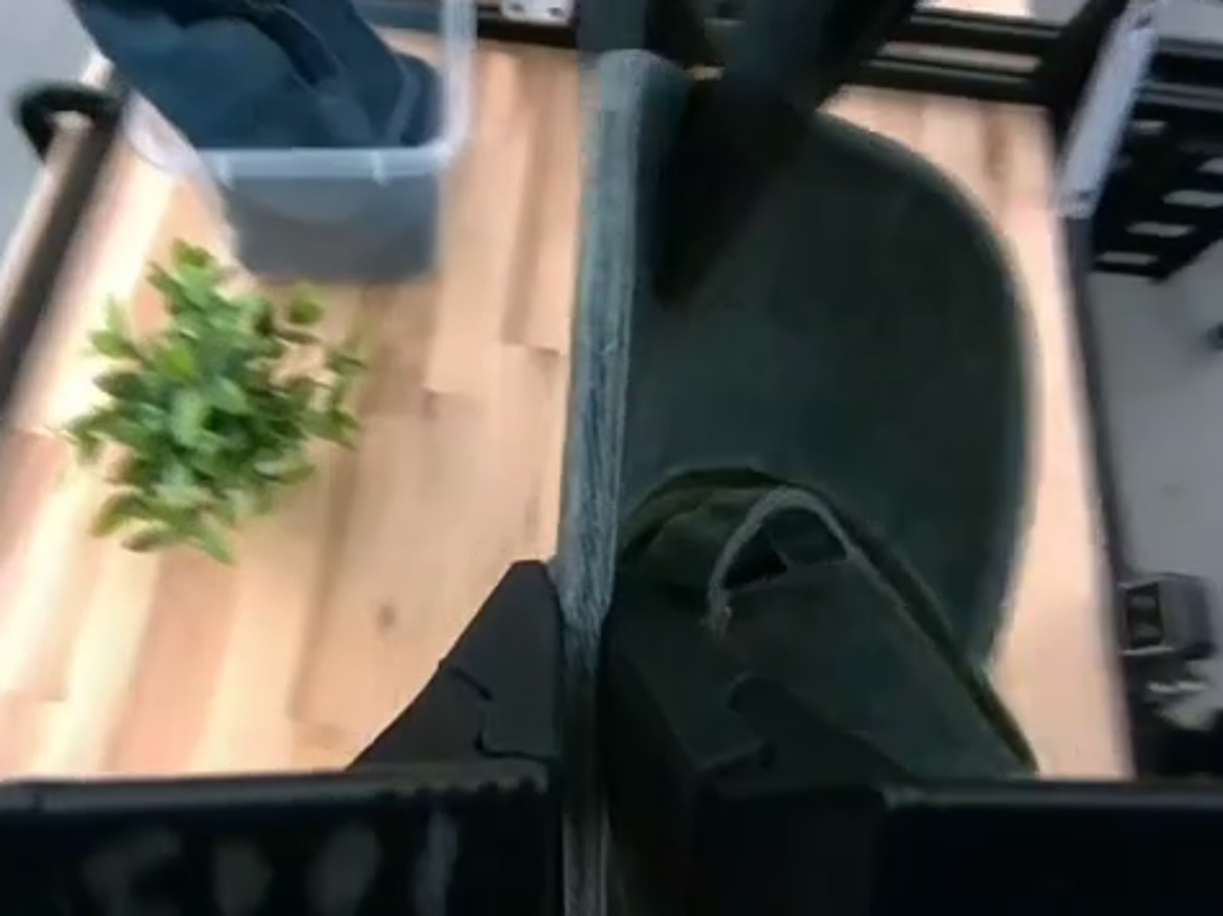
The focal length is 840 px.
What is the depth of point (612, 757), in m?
0.087
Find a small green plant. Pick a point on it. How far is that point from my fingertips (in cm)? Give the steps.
Where the fingertips would meet: pixel (582, 604), depth ≈ 11.0 cm
Small green plant: pixel (225, 388), depth ≈ 41.4 cm
Ahead = object depth - fingertip depth = 41.4 - 11.0 = 30.4 cm
Right of the fingertips ≈ -14.9 cm
Down from the fingertips ≈ -5.4 cm
Total distance = √(ahead² + right² + down²) = √(30.4² + (-14.9)² + (-5.4)²) = 34.3 cm
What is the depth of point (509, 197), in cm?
63.5
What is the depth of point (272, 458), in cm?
45.9
